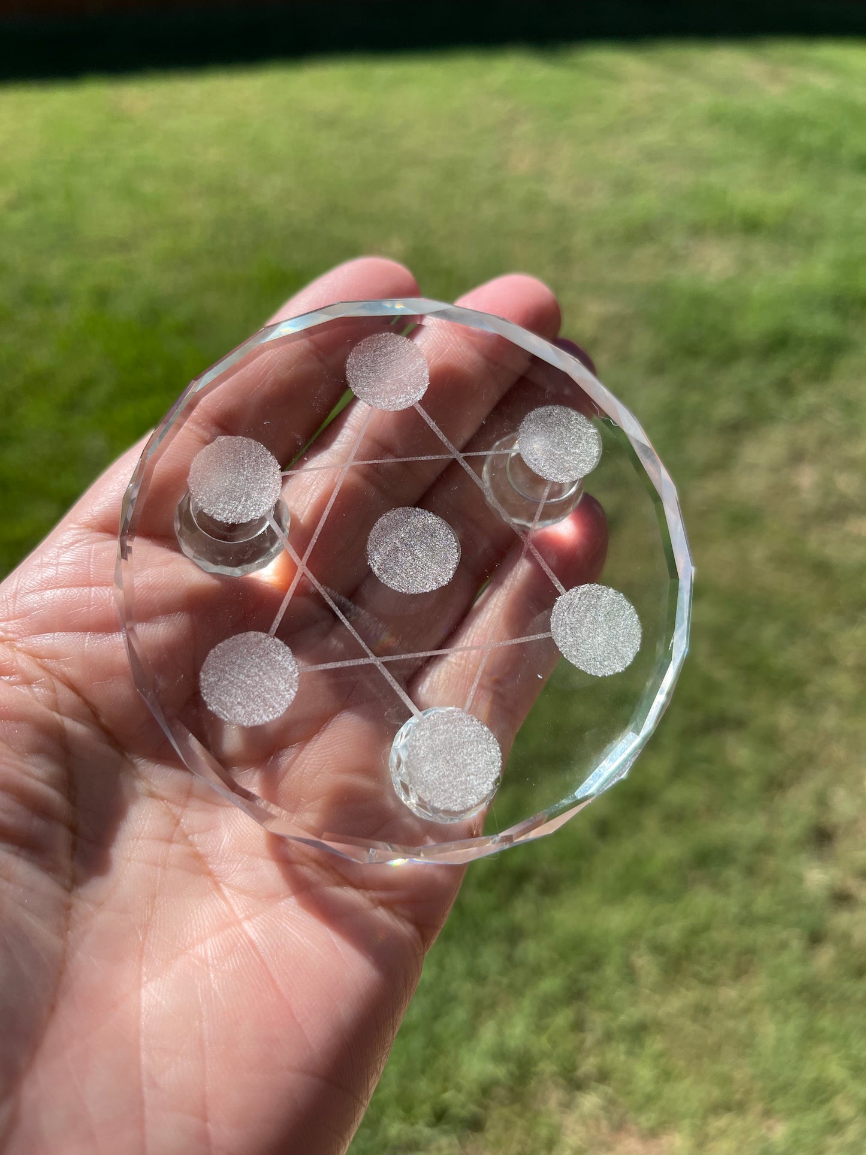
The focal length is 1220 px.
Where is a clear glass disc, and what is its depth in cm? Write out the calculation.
Position in the image: (403, 581)
Edge pixels: (144, 452), (661, 711)
Size in the image = sqrt((661 - 144)^2 + (711 - 452)^2) = 578 px
Real size: about 9.7 cm
Depth = focal length * real size / size in the image = 1220 * 9.7 / 578 = 20.5 cm
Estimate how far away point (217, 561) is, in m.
0.202
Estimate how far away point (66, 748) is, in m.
0.183
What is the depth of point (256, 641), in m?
0.196
